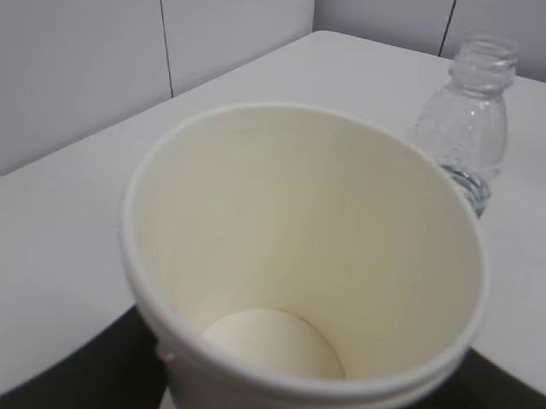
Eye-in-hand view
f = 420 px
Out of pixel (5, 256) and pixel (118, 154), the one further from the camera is pixel (118, 154).
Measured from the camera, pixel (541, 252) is 34.2 centimeters away.
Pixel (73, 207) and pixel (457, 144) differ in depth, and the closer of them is pixel (457, 144).
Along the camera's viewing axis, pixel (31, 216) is 35.3 centimeters out.
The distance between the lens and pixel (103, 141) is 45.3 centimeters.
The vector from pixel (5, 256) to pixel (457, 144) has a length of 32.5 centimeters.
